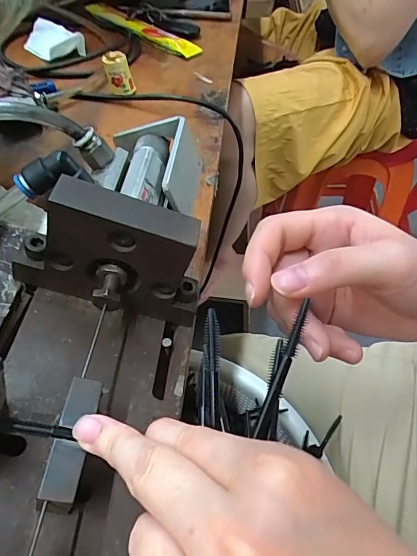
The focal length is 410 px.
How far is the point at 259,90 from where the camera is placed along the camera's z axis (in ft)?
2.172

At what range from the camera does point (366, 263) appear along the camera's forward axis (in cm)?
18.3

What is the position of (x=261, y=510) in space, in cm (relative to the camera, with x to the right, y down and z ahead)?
(1.3, 5.6, 9.7)

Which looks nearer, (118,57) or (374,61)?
(118,57)

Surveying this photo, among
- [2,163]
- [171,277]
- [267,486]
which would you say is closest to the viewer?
[267,486]

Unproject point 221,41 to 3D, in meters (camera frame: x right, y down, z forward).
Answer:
(0.018, -0.319, 0.568)

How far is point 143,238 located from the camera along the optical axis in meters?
0.197

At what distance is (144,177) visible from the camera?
22.4 cm

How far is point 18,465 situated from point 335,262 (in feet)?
0.553

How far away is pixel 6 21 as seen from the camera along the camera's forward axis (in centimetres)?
27.0

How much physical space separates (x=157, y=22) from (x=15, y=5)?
361mm

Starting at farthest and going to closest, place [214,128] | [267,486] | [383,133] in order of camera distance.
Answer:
[383,133], [214,128], [267,486]

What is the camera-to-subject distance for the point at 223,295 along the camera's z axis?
97.1 centimetres

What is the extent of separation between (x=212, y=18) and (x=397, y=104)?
1.157 feet

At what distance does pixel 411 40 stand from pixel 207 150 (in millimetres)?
486

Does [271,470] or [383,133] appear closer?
[271,470]

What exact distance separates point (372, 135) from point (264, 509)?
804 millimetres

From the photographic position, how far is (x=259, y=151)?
0.700m

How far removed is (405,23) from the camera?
24.73 inches

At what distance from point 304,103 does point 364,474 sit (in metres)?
0.561

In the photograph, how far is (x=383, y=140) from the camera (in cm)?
80.1

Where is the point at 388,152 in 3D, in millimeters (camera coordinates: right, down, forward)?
(380, -264, 871)

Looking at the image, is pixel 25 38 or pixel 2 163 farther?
pixel 25 38
